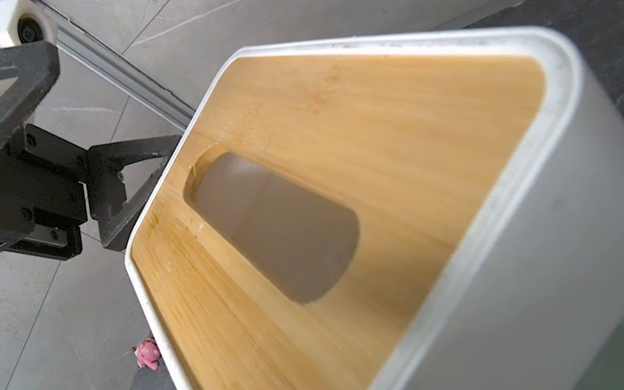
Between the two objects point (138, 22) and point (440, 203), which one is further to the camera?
point (138, 22)

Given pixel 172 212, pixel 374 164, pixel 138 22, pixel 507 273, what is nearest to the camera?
pixel 507 273

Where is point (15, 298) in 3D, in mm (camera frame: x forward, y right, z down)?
(606, -477, 156)

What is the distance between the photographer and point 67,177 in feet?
0.807

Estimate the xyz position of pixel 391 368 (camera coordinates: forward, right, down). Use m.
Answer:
(0.092, 0.015, 0.032)

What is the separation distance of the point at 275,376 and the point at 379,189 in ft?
0.169

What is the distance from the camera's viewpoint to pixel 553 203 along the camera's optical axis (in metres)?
0.099

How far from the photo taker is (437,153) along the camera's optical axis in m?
0.111

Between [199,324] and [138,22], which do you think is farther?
[138,22]

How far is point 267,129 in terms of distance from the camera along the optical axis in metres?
0.173

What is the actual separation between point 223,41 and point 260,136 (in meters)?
0.539

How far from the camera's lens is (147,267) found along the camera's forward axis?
0.198 meters

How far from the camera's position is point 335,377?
0.332ft

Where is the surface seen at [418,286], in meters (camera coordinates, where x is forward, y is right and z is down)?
(0.099, 0.021, 0.018)

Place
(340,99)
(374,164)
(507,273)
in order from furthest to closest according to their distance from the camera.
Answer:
1. (340,99)
2. (374,164)
3. (507,273)

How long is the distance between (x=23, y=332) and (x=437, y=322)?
0.734 metres

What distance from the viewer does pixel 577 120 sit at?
9.8 centimetres

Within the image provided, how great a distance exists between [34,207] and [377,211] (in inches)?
7.74

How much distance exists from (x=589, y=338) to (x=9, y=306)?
0.737m

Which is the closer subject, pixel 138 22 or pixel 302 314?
pixel 302 314

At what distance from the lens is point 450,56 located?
120 mm

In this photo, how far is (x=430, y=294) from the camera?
0.094 metres

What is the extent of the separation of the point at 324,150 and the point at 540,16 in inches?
15.04
